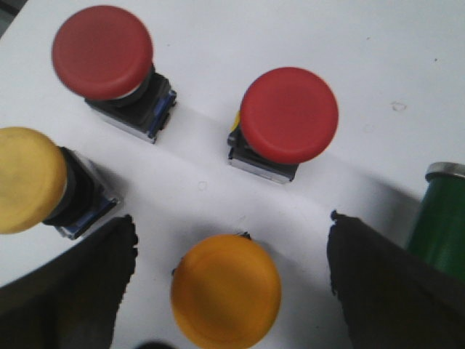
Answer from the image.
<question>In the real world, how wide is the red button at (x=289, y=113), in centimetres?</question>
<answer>3.8 centimetres.</answer>
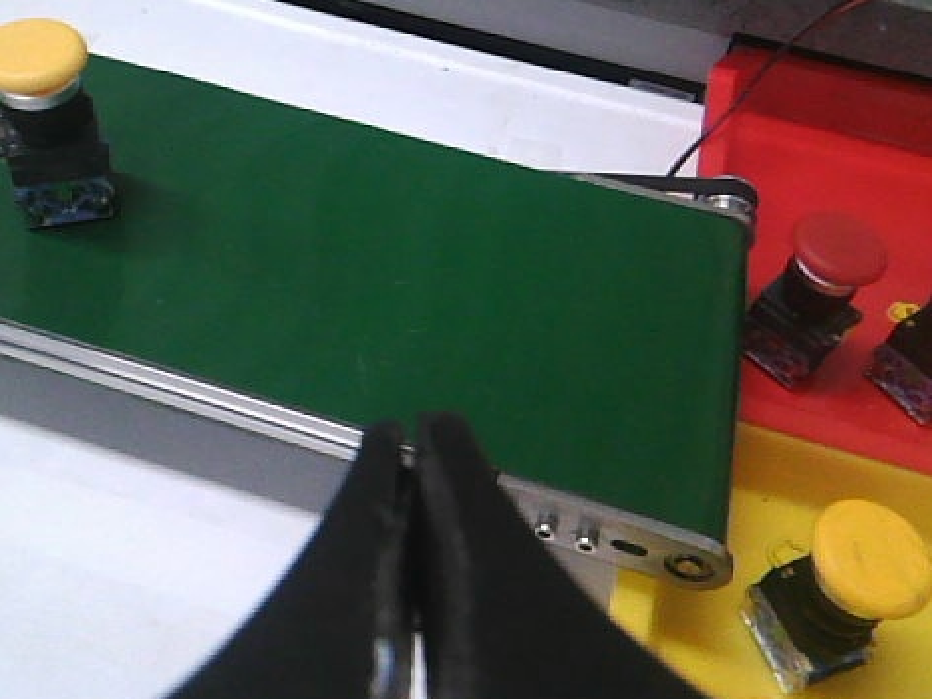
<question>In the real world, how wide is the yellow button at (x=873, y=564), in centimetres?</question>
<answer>3.6 centimetres.</answer>
